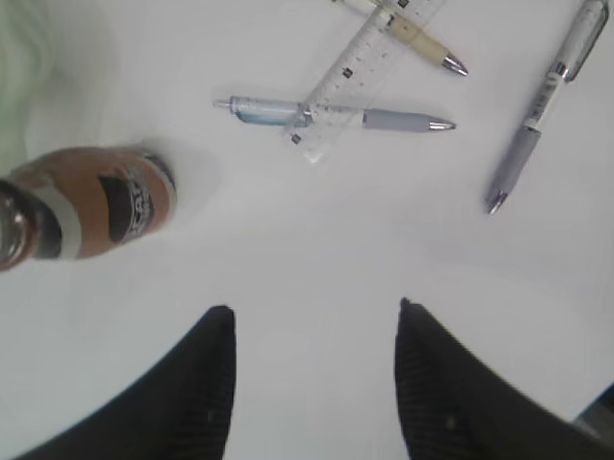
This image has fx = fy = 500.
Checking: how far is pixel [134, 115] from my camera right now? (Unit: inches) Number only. 12.9
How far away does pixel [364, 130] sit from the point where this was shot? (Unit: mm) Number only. 314
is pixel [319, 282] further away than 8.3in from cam Yep.
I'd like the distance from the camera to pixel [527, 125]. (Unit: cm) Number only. 29.7
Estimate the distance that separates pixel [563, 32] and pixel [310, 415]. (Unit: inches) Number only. 11.4
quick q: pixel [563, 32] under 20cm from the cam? Nope.
